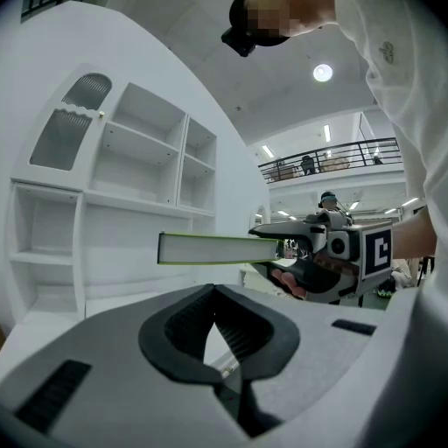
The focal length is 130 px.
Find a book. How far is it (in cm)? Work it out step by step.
Pixel: (216, 248)
Edge pixels: (217, 236), (217, 263)
Span in the image = 263 - 236 = 27 px
Actual span ~ 2.9 cm
Distance from the camera = focal length * actual span / span in the image = 130 * 2.9 / 27 = 14.0 cm
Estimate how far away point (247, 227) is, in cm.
158.4
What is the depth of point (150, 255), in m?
0.76
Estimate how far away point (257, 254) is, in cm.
15.5
